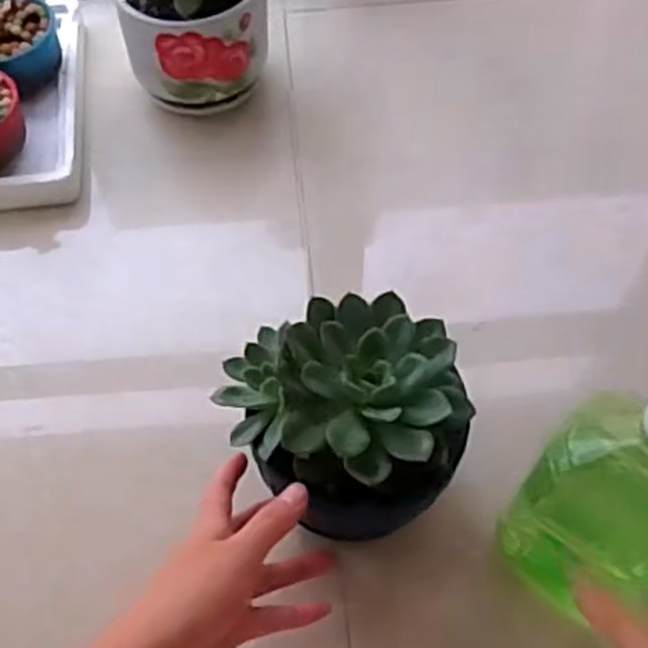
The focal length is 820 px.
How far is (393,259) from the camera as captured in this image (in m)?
0.72

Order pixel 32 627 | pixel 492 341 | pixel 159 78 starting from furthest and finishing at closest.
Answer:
pixel 159 78, pixel 492 341, pixel 32 627

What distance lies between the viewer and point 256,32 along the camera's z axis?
0.75m

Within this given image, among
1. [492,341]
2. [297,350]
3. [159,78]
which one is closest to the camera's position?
[297,350]

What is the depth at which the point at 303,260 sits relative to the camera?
2.367 ft

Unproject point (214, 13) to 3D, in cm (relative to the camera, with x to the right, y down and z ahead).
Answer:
(-9.5, -26.9, 70.5)

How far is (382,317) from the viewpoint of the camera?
0.53m

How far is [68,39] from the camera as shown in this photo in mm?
812

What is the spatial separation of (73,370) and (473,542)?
1.122 ft

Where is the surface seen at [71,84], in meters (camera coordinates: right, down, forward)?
(-0.245, -0.232, 0.779)

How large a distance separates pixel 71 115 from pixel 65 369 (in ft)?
0.82

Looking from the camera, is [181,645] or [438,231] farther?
[438,231]

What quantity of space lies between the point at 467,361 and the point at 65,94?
0.45 metres

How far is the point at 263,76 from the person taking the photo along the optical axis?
0.82 metres

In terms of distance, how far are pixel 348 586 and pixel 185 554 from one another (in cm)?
16.4

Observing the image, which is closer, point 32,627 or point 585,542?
point 585,542

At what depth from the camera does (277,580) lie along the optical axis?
20.99 inches

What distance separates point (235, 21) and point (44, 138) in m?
0.21

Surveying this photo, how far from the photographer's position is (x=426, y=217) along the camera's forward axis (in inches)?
28.10

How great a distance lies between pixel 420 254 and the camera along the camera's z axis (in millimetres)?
708

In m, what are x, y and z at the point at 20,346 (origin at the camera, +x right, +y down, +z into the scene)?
(-0.258, 0.019, 0.681)

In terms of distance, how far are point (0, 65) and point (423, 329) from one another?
1.574 feet

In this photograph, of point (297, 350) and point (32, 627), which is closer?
point (297, 350)
